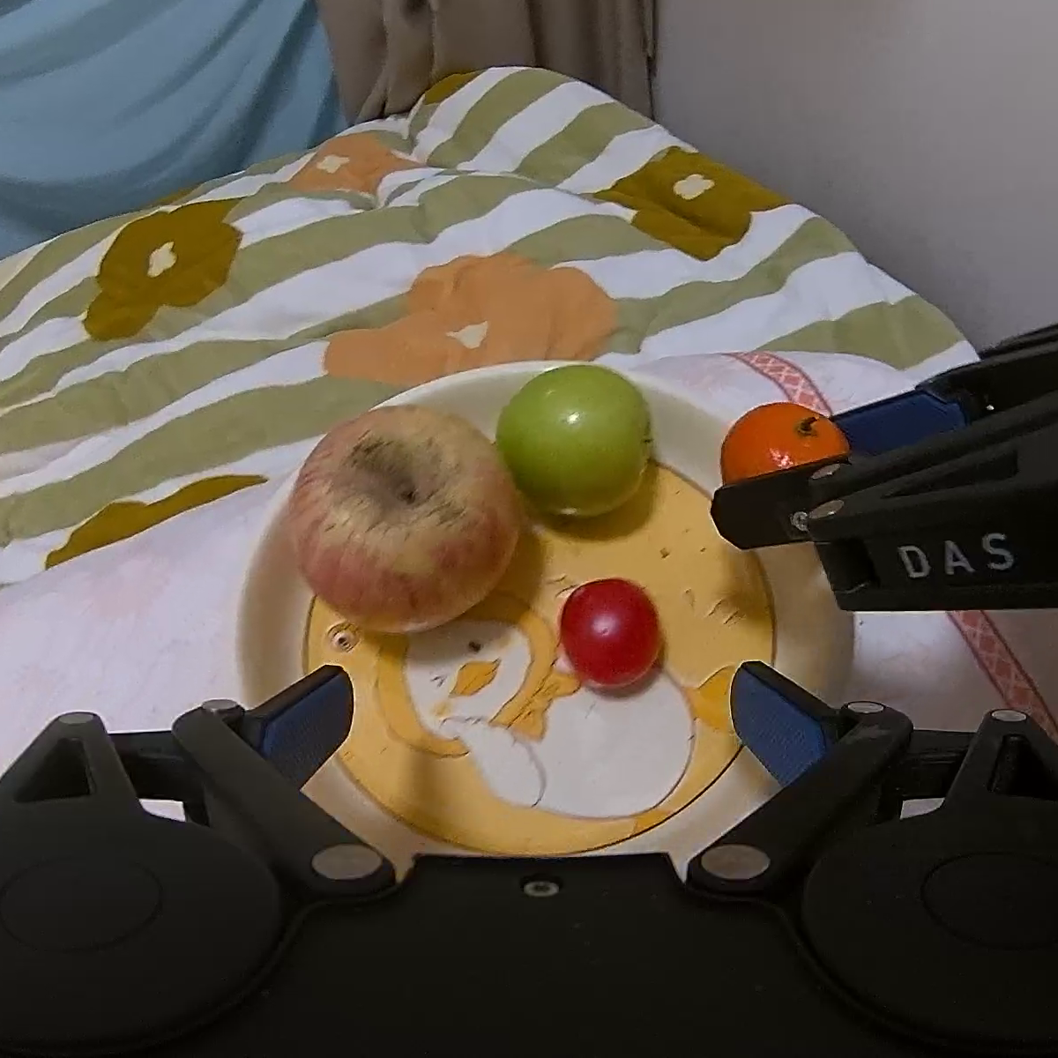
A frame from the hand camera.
Would the left-right distance between the small red fruit at (x=607, y=633) and the blotchy apple at (x=405, y=517) start shrinking if the small red fruit at (x=607, y=633) rolled toward the left of the picture?
Answer:
Yes.
If a sheet slid horizontally across the camera's lens and covered the small red fruit at (x=607, y=633) before the blotchy apple at (x=405, y=517), which side did it come in from, right or left?
Answer:
Right.
